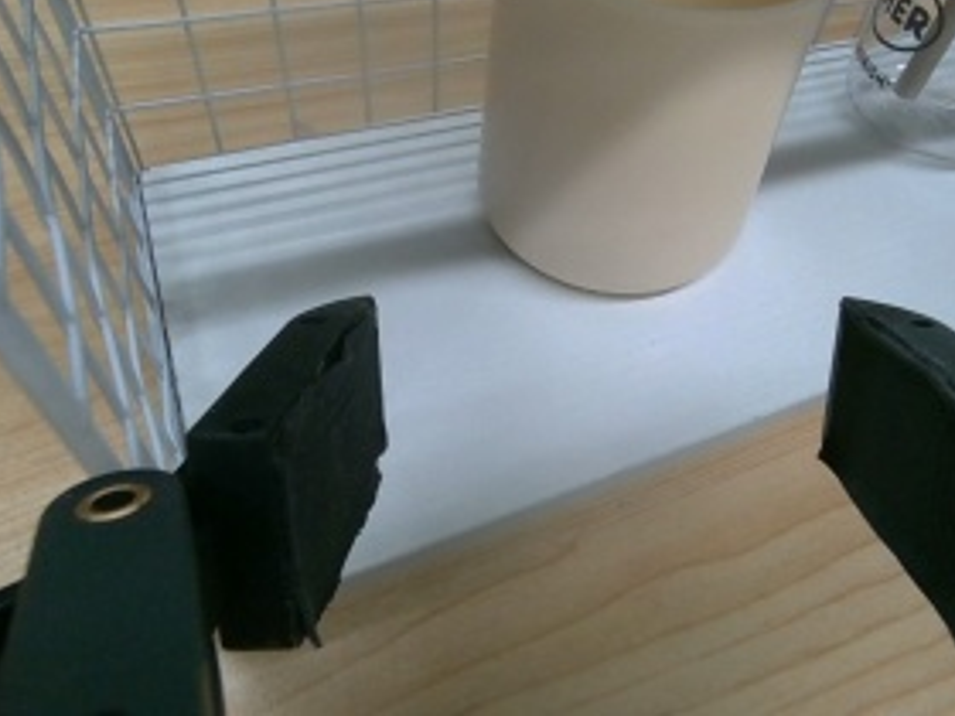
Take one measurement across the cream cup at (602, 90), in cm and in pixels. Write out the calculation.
Actual size ≈ 7.5 cm
Edge pixels: (489, 81), (785, 105)
Size in pixels = √((785 − 489)² + (105 − 81)²) = 297 px
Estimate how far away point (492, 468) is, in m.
0.182
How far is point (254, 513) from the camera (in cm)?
7.0
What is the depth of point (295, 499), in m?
0.072
